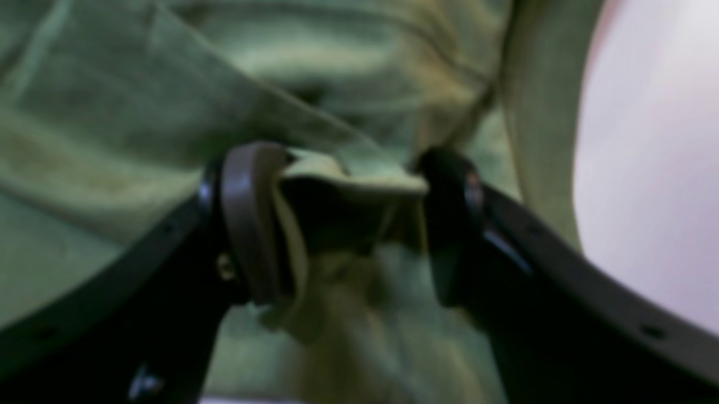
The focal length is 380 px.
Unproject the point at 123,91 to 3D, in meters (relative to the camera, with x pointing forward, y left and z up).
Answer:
(0.105, 0.066, 0.031)

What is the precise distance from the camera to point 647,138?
0.127 m

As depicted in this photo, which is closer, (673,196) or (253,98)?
(253,98)

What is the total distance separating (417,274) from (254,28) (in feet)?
0.276

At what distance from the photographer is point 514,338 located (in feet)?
0.254

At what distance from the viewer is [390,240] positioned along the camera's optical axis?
113 mm

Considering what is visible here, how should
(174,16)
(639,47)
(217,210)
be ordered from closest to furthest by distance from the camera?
(217,210) → (174,16) → (639,47)

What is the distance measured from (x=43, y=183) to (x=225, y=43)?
6.7 centimetres

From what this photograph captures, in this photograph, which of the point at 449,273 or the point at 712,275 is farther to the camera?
the point at 712,275

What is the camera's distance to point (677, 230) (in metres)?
0.128

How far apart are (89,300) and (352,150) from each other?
6.9 cm

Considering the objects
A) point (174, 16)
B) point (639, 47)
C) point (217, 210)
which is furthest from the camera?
point (639, 47)

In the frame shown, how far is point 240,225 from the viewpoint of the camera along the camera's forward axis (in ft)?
0.260

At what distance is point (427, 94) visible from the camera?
0.339 ft

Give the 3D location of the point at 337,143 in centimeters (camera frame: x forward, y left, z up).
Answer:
(10.7, 0.6, 1.7)

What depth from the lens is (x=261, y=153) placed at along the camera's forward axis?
0.086 metres

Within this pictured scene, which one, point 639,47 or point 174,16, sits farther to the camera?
point 639,47

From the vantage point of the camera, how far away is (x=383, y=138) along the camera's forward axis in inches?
4.17

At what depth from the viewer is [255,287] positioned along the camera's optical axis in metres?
0.086

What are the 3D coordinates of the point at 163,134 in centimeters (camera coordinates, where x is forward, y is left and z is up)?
(10.8, 5.6, 1.9)

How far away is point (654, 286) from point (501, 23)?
0.101 meters

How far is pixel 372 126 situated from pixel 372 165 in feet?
0.035
